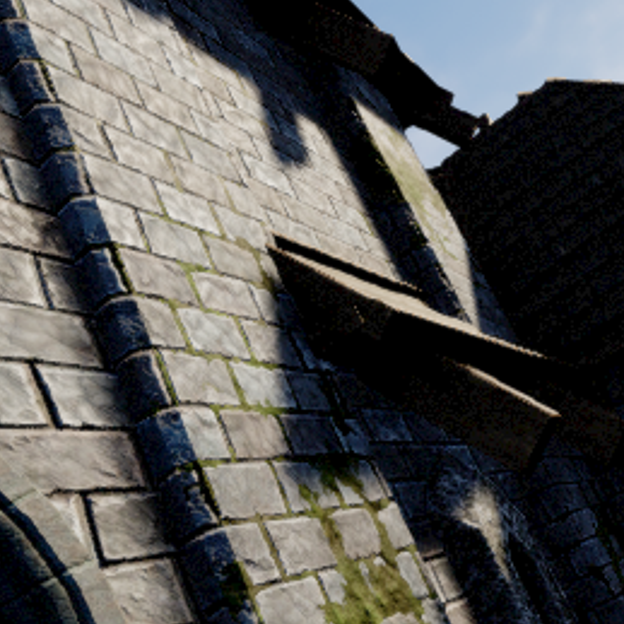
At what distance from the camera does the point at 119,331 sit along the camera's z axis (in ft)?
7.82

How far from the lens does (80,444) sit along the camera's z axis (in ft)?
6.91

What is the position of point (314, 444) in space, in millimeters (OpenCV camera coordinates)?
(22, 461, 2687)

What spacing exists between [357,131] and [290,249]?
79.8 inches

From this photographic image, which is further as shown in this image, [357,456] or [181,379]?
[357,456]

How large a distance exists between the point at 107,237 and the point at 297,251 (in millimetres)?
1555

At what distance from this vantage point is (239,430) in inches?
95.6

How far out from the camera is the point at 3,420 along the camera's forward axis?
1.99 meters

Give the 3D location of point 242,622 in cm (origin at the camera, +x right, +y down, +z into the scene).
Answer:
(-17, 79, 200)

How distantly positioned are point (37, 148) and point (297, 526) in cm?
144

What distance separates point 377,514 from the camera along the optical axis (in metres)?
2.72

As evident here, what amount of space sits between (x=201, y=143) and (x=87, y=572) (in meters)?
2.09

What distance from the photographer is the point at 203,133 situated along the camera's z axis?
137 inches

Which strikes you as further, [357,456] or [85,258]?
[357,456]

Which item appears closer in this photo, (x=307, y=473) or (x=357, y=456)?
(x=307, y=473)

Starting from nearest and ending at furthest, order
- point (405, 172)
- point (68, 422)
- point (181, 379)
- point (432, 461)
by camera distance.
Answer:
point (68, 422) → point (181, 379) → point (432, 461) → point (405, 172)

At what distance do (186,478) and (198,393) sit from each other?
296mm

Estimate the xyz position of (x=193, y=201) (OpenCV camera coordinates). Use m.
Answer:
(-0.40, -0.40, 3.06)

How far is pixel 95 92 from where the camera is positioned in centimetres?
299

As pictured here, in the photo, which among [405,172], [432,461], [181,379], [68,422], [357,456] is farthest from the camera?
[405,172]

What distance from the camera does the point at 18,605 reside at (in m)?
1.68

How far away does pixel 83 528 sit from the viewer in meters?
1.95

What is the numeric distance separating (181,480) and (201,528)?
14 centimetres
